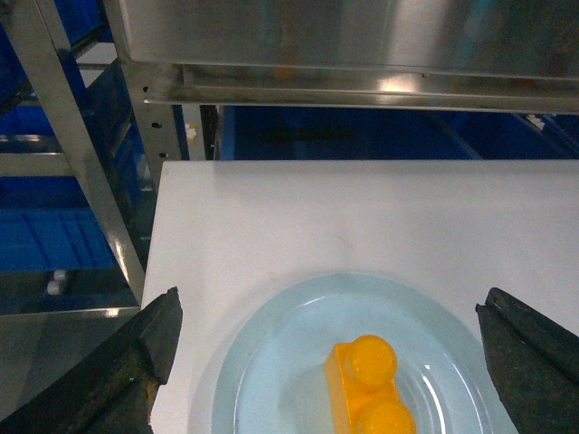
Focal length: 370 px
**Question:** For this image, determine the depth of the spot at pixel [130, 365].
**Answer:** 8 cm

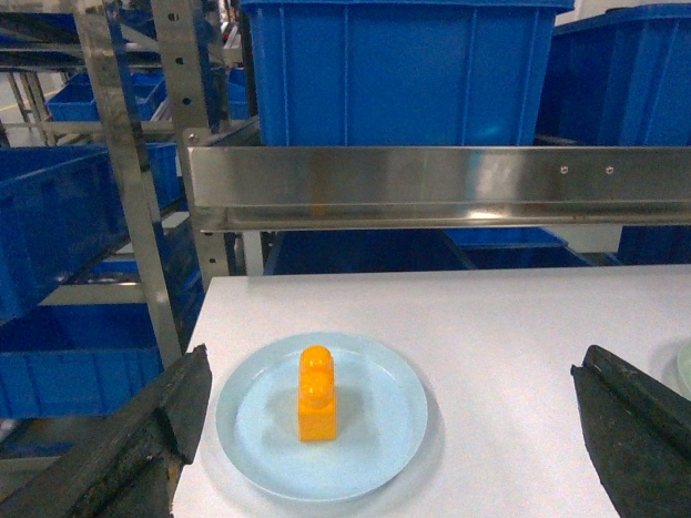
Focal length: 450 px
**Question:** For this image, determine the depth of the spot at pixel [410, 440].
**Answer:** 36 cm

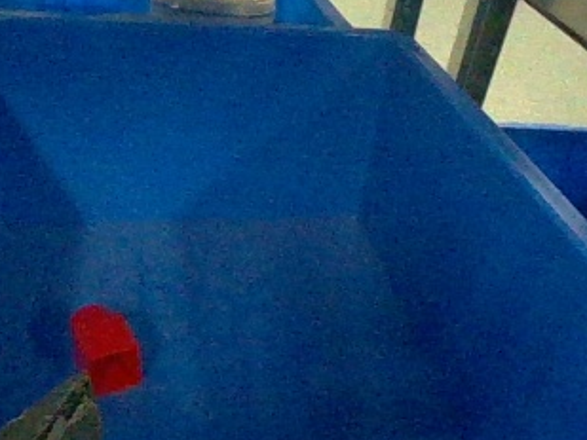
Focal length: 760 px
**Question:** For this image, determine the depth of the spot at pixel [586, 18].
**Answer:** 78 cm

